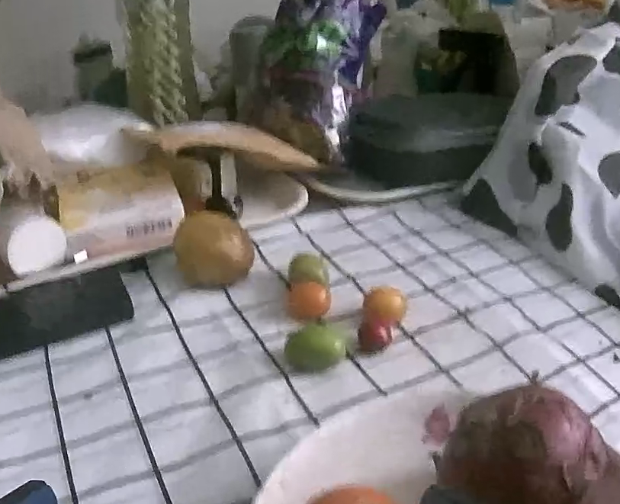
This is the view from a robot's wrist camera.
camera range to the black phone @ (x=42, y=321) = 37.9 centimeters
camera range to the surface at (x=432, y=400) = 28.4 centimeters
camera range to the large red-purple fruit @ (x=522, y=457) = 19.5 centimeters
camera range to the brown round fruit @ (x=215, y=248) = 41.1 centimeters
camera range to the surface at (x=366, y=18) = 58.7 centimeters
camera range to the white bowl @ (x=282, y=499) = 23.0 centimeters
